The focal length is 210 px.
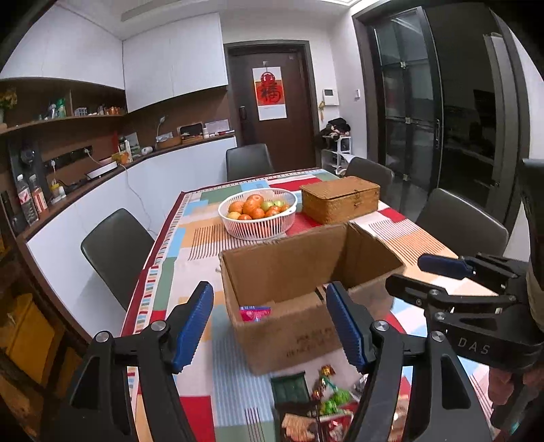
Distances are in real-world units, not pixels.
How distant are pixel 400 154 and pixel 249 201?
1585 mm

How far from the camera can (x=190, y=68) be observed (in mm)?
1375

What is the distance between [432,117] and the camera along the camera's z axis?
98.3cm

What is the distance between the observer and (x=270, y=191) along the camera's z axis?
2.533 ft

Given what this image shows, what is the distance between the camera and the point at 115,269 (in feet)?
2.13

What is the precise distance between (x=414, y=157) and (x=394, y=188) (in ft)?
1.34

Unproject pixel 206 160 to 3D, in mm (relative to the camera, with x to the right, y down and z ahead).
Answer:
(-606, -677, 1861)

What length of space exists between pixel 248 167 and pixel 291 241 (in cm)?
147.2

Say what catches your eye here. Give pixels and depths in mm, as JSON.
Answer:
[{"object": "woven lidded box", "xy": [340, 197], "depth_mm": 596}, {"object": "open cardboard box", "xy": [289, 326], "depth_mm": 210}, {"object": "pink snack packet", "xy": [255, 312], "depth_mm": 337}]

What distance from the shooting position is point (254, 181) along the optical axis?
3.765ft

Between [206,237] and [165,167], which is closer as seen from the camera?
[206,237]

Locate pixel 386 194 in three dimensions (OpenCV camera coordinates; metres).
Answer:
(0.479, -0.150, 0.758)

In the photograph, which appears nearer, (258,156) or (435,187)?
(435,187)

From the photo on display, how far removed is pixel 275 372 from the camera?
10.62 inches

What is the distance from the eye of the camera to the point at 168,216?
0.87m

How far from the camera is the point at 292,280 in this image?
374 mm

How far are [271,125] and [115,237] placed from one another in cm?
211.2

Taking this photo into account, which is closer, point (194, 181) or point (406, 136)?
point (406, 136)
